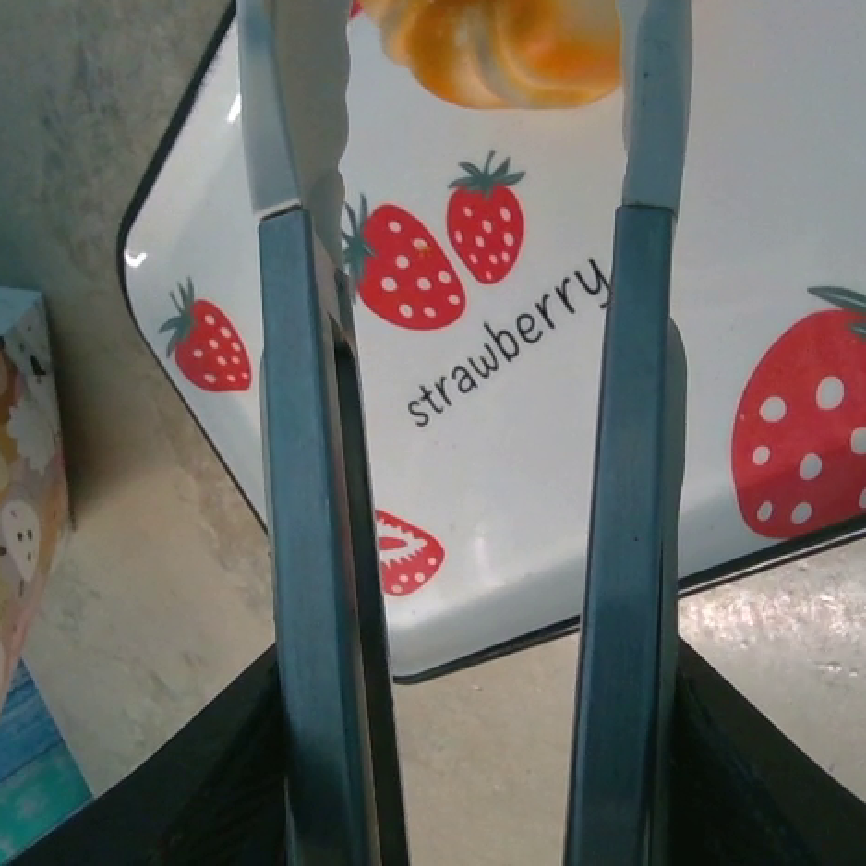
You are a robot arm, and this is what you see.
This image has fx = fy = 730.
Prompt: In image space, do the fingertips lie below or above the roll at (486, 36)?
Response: Below.

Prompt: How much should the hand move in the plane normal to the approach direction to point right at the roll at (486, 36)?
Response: 0.1 centimeters right, 7.4 centimeters up.

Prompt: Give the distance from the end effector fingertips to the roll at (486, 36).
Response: 15.0 centimeters.

